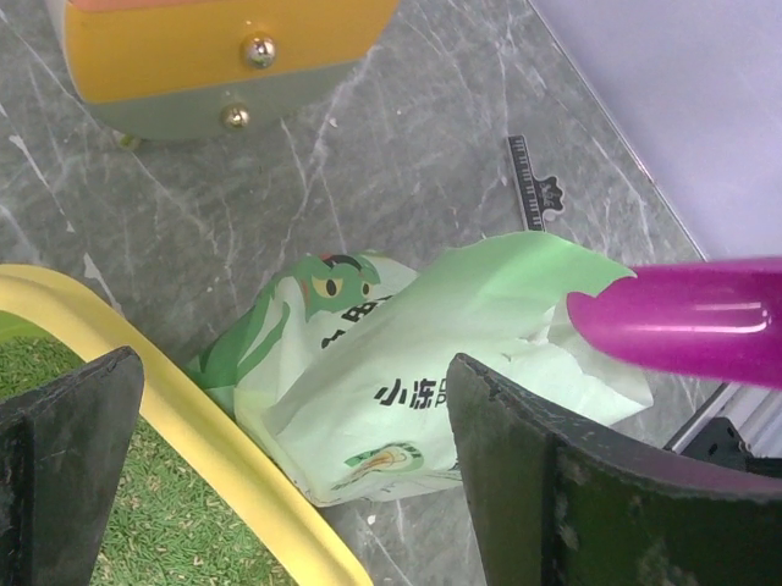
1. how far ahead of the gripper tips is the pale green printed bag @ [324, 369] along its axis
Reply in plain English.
Estimated 0.030 m.
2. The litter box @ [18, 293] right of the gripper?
No
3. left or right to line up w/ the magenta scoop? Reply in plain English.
The answer is right.
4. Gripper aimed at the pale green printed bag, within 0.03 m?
No
